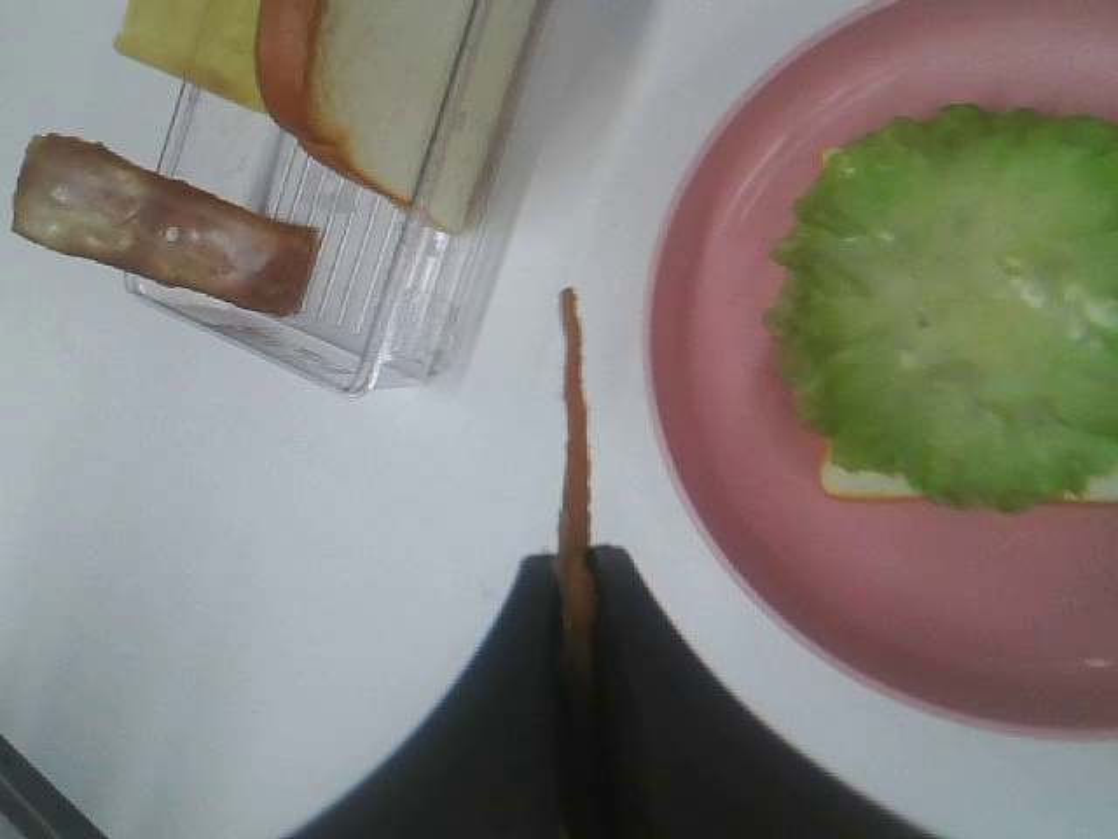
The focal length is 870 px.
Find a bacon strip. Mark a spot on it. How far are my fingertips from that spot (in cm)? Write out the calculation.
Where the fingertips would meet: at (561, 616), depth: about 12.0 cm
Bacon strip: at (88, 201), depth: about 34.5 cm
Ahead = object depth - fingertip depth = 34.5 - 12.0 = 22.5 cm
Right of the fingertips: about -18.4 cm
Down from the fingertips: about -10.4 cm
Total distance = sqrt(ahead^2 + right^2 + down^2) = sqrt(22.5^2 + (-18.4)^2 + (-10.4)^2) = 30.9 cm
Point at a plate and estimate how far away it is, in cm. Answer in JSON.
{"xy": [975, 612], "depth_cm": 25.8}
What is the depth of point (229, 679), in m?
0.391
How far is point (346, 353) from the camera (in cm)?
37.3
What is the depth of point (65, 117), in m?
0.471
